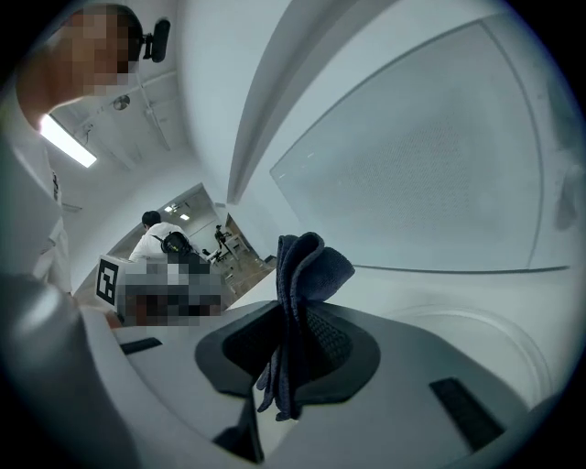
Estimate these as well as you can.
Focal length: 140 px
Q1. Estimate how far from the lens the spot at x=198, y=232 is. (in m) Return JSON.
A1. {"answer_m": 5.2}

Q2. Estimate how far from the lens the dark blue cloth at x=309, y=274 is. (in m) Return JSON.
A2. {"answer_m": 0.1}

Q3. Using depth, how far is the spot at x=198, y=232 from the dark blue cloth at x=309, y=274, in m? Return JSON.
A3. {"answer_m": 6.4}

Q4. Distance of the spot at x=329, y=156 from camera < 0.1 m? Return JSON.
A4. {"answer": false}

Q5. Need to know the nearer one: the spot at x=290, y=198 or the spot at x=233, y=243. Return JSON.
A5. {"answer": "spot at x=290, y=198"}

Q6. Compare the depth of the spot at x=239, y=172 and the spot at x=175, y=147; which is closer to the camera? Return JSON.
A6. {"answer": "spot at x=239, y=172"}

Q7. Find the depth of the spot at x=205, y=206. (in m) Return JSON.
A7. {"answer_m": 5.4}

Q8. Distance of the spot at x=329, y=156 relative to the spot at x=205, y=206, in m? Return JSON.
A8. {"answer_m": 6.6}

